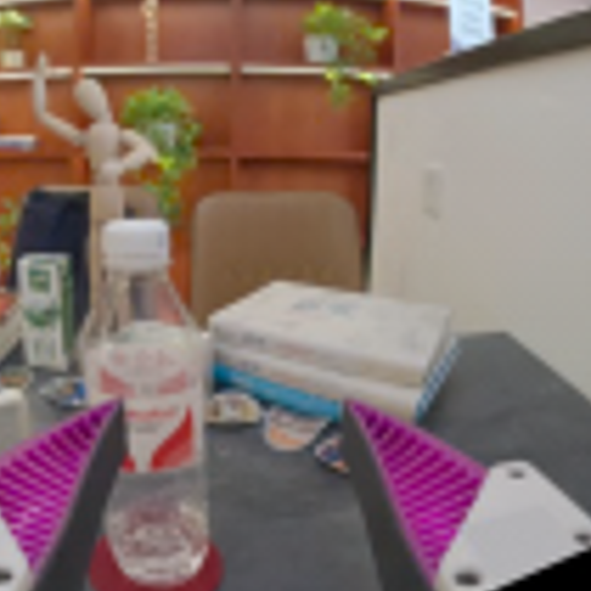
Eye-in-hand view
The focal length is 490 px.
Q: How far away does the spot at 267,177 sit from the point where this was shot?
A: Around 2.417 meters.
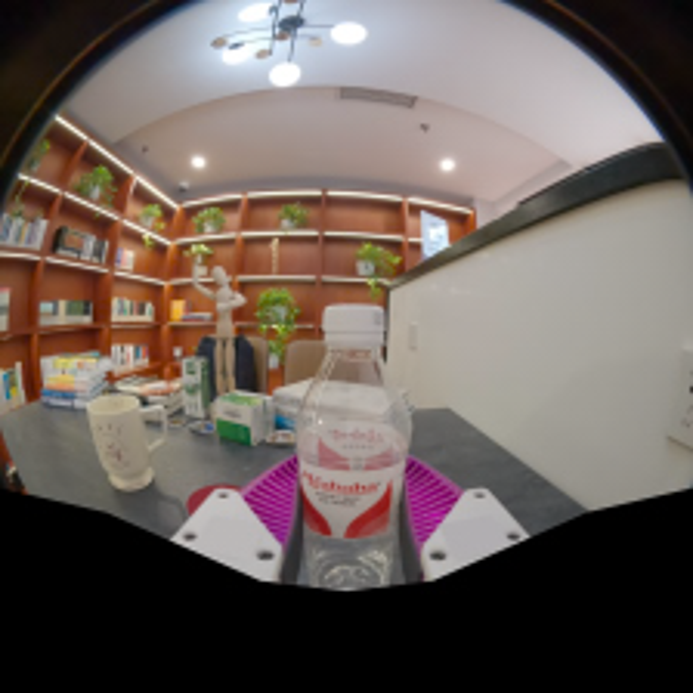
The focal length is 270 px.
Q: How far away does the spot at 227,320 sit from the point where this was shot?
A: Around 0.514 meters.
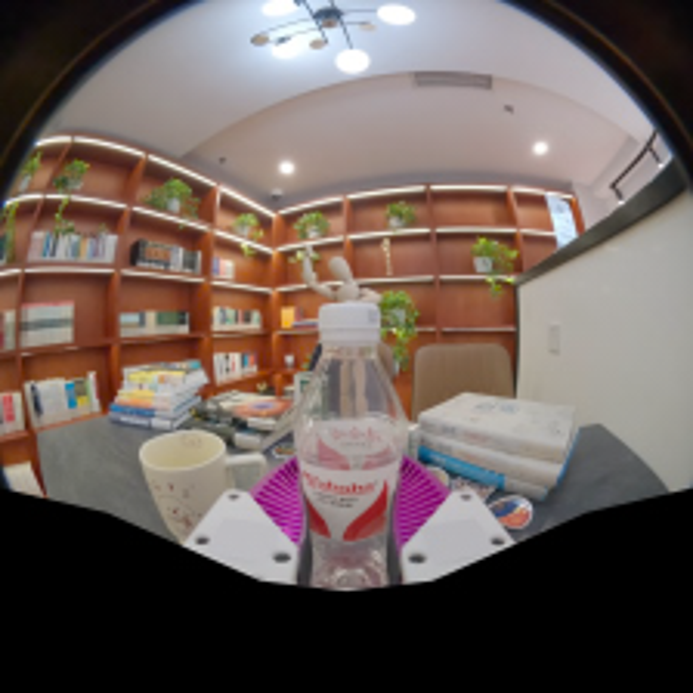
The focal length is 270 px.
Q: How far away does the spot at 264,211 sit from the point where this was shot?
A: Around 2.390 meters.
